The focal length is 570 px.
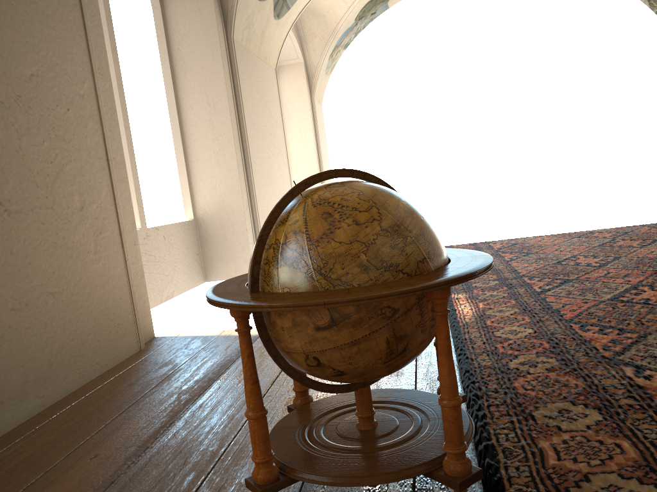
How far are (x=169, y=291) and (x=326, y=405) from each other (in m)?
6.23

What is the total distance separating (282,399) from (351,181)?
1.94 m

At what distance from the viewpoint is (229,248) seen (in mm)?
10012

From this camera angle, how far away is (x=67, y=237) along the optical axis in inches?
188

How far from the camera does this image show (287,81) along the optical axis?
56.6ft

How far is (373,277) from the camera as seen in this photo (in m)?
2.15

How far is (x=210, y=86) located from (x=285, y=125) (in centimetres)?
789

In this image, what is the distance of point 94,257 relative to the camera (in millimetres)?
5130

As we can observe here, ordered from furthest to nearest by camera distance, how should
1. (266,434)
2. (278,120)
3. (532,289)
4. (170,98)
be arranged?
1. (278,120)
2. (170,98)
3. (532,289)
4. (266,434)

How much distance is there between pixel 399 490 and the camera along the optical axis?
2.52 metres

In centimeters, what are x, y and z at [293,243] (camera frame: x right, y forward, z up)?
(-14, 224, 5)

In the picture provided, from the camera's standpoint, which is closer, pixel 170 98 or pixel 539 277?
pixel 539 277

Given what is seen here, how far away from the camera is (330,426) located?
8.97ft

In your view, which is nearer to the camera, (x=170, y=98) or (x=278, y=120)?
(x=170, y=98)

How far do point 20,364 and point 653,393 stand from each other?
4.10m

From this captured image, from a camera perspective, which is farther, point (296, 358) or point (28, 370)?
point (28, 370)

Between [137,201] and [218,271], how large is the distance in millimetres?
2425

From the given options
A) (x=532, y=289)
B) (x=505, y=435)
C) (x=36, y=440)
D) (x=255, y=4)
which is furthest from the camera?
(x=255, y=4)

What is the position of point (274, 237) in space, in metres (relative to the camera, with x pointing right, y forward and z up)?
(-0.22, 2.32, 0.08)

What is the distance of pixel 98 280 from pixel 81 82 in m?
1.84

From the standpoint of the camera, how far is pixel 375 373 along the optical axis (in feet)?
7.74

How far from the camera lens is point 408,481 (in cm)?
259

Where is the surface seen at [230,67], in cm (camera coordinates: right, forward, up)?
(-171, 988, 330)
